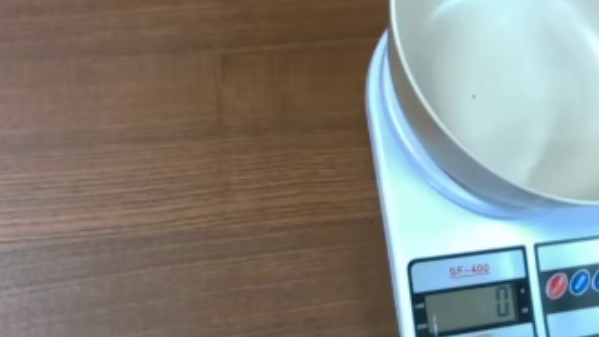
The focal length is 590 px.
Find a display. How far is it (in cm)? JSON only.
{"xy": [468, 308], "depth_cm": 31.0}
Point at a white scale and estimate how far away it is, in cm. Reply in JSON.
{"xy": [521, 285], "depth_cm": 31.9}
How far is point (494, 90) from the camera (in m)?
0.323
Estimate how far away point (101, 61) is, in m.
0.319
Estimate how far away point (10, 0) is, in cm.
31.7
